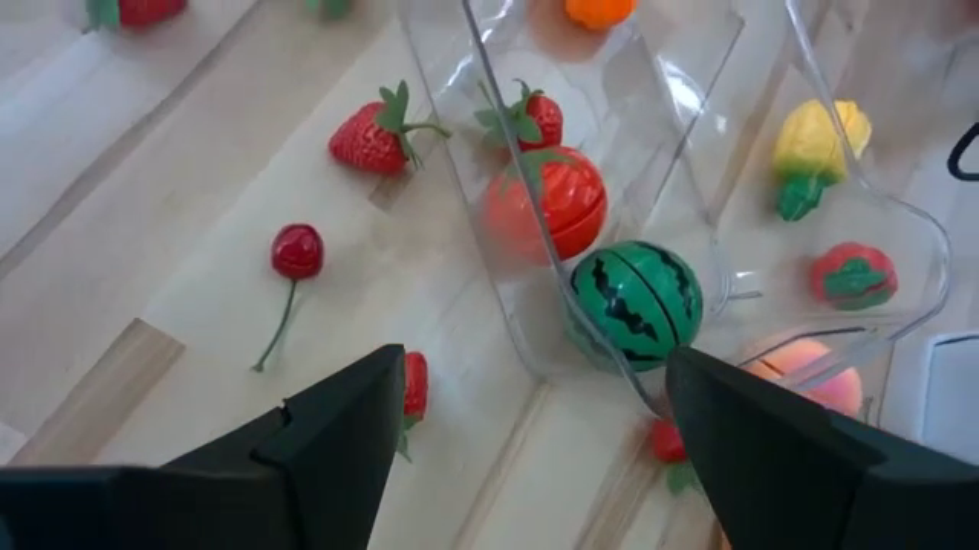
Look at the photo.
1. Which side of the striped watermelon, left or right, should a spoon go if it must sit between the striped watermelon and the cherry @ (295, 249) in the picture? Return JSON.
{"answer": "left"}
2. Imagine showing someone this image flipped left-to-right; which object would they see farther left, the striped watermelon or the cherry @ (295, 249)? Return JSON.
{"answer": "the striped watermelon"}
